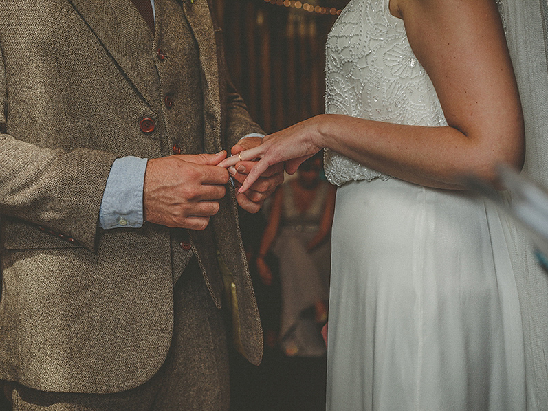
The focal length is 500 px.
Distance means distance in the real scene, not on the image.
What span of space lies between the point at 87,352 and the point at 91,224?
12.3 inches

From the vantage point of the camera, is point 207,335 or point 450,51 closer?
point 450,51

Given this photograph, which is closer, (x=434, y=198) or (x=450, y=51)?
(x=450, y=51)

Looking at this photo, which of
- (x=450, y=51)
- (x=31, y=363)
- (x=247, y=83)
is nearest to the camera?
(x=450, y=51)

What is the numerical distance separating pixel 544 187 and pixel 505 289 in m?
0.87

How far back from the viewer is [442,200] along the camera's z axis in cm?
117

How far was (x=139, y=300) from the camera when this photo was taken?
3.99 feet

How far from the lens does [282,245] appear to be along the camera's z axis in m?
4.40

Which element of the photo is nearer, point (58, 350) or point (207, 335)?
point (58, 350)

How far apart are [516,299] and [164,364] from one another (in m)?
0.87

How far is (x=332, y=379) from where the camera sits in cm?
137

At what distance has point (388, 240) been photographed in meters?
1.19

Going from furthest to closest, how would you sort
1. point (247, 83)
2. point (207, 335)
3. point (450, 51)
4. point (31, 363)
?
point (247, 83)
point (207, 335)
point (31, 363)
point (450, 51)

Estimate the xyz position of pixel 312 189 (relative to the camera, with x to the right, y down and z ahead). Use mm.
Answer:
(351, -148, 4621)

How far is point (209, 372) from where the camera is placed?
1.44 meters

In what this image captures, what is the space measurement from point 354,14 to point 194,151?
1.78 ft

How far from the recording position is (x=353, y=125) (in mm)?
1152

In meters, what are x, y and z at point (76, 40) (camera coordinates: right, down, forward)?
(-0.46, -0.39, 1.17)

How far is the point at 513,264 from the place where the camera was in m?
1.16

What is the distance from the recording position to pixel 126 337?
120 centimetres

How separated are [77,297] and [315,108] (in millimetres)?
4512

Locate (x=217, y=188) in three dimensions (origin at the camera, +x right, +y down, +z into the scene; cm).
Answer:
(-14, -4, 121)

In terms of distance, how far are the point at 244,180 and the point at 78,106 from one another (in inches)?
17.5
